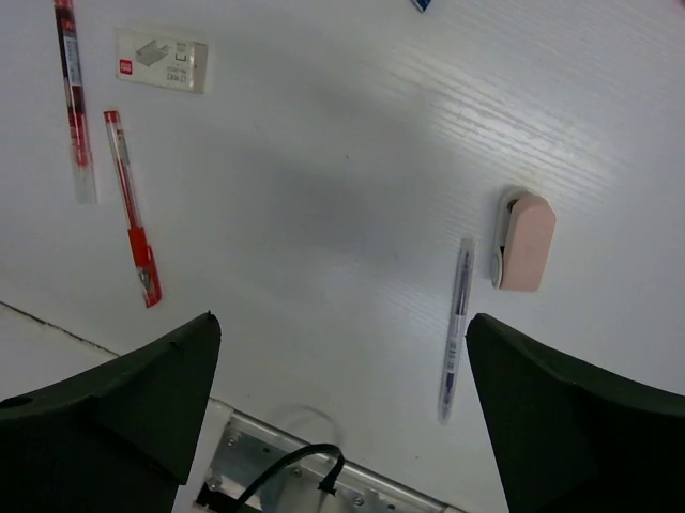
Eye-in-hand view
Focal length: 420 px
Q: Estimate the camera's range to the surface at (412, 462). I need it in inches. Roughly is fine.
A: 14 in
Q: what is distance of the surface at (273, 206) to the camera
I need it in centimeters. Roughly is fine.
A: 30 cm
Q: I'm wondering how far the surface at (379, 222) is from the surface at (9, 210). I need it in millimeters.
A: 292 mm
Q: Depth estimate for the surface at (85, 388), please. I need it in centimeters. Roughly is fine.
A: 8 cm
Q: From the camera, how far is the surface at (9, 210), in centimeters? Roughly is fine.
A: 33 cm
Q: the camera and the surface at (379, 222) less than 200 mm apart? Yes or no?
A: no
